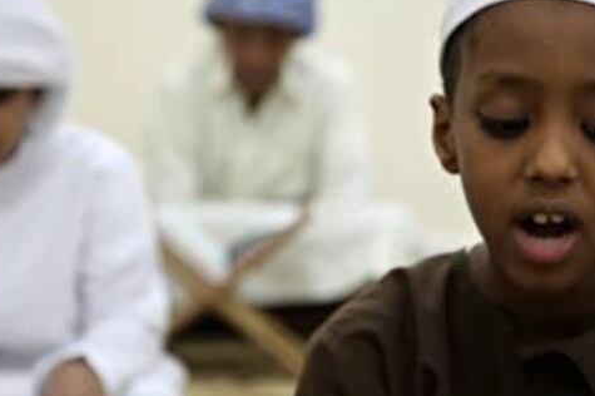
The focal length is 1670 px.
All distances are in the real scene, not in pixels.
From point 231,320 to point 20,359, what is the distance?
1517 millimetres

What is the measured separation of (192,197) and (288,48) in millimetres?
510

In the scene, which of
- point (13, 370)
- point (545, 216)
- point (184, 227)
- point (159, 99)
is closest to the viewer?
point (545, 216)

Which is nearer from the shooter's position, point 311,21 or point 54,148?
point 54,148

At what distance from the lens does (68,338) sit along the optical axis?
9.13ft

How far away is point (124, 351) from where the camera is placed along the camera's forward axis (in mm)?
2708

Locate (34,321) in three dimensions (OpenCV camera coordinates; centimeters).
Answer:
(-43, 20, 275)

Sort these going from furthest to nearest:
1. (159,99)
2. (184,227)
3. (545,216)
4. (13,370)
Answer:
1. (159,99)
2. (184,227)
3. (13,370)
4. (545,216)

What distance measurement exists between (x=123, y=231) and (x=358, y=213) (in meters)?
1.71

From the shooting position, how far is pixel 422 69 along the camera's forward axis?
569cm

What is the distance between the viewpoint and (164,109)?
194 inches

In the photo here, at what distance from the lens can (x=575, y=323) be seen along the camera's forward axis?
4.89 ft

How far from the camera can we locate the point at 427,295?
1512 millimetres

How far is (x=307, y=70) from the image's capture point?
16.0 feet

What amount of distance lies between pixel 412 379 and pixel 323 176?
11.0 ft

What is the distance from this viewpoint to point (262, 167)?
4.84m

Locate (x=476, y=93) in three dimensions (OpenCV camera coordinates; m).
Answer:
(0.15, -0.09, 1.38)

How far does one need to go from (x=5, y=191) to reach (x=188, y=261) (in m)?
1.34

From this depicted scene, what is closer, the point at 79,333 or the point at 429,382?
the point at 429,382

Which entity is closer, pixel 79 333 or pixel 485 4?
pixel 485 4

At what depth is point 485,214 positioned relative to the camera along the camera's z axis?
4.57ft

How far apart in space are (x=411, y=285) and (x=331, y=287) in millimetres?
2803

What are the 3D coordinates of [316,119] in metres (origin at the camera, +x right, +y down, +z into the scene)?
(0.05, -0.23, 4.85)
